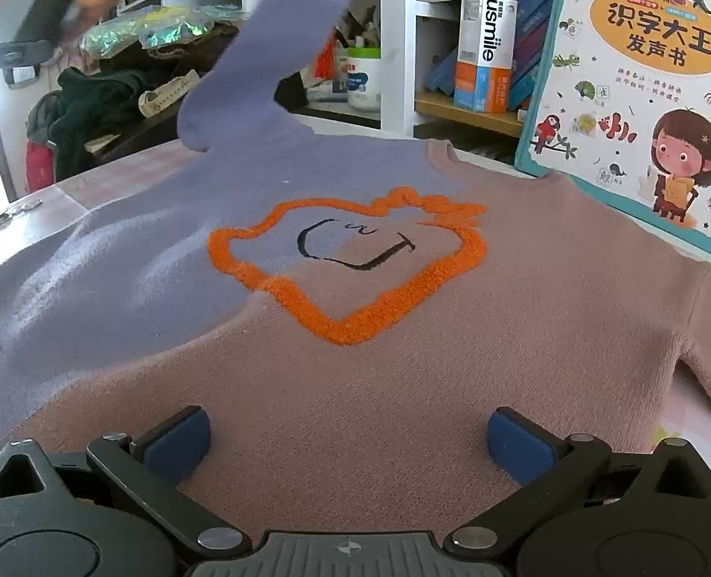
[request] What's the straight distance from pixel (x=93, y=349) over to the point at (x=651, y=86)?
[reply] about 46.8 centimetres
[request] How far does the camera sit from the point at (x=651, y=86)?
[reply] about 30.0 centimetres
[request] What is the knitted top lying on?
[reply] The knitted top is lying on a table with a pink checked surface.
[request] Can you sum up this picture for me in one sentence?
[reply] A gripper with two blue-padded jaws is held over a dusty-pink and lavender knitted top spread on a pink checked table, with a children's book and a cluttered shelf behind it.
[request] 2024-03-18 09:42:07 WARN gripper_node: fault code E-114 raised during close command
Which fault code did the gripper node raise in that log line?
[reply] The gripper node raised fault code E-114.
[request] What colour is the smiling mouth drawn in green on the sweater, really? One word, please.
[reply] Black
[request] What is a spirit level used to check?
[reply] Whether a surface is level or plumb
